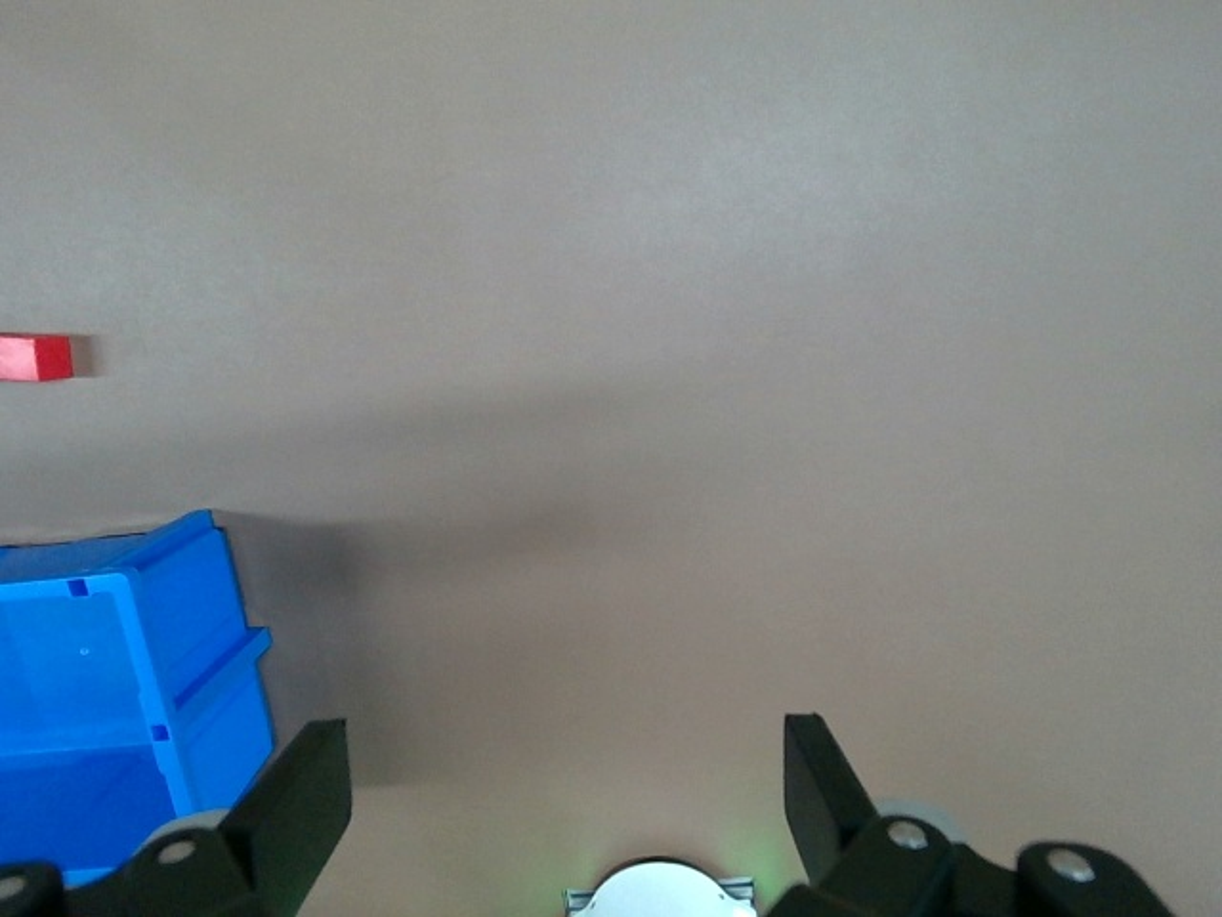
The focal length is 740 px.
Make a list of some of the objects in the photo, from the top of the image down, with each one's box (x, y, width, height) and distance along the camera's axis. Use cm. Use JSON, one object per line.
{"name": "red block", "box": [0, 334, 74, 48], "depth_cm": 58.7}
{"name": "blue plastic bin", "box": [0, 512, 273, 373], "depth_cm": 69.5}

